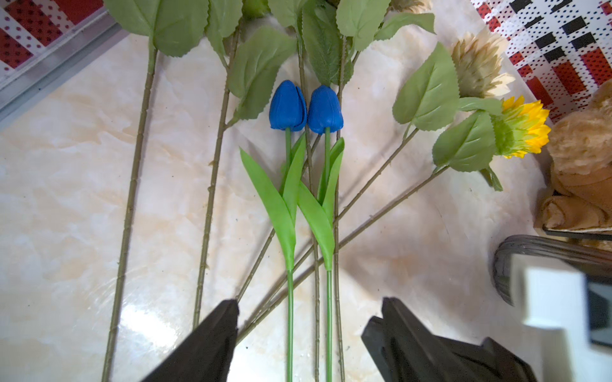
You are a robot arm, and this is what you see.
Checking: how far is the thin leafy green stem @ (x=115, y=316) from my camera right now?
A) 237 mm B) 163 mm
Answer: B
Move the jaws to point at the thin leafy green stem @ (x=115, y=316): how far each way?
A) right 148 mm / up 67 mm B) left 148 mm / down 67 mm C) right 148 mm / down 67 mm D) left 148 mm / up 67 mm
Answer: B
